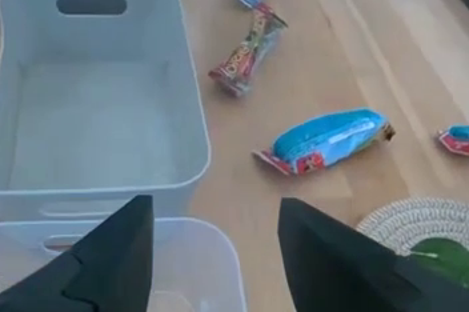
vertical fingertip jog to the leafy green plant at pixel (440,254) in wrist frame = 8.5 centimeters down
the leafy green plant at pixel (440,254) side relative to gripper (left/right) = right
approach-axis distance from fingertips to the leafy green plant at pixel (440,254) = 11.4 centimeters
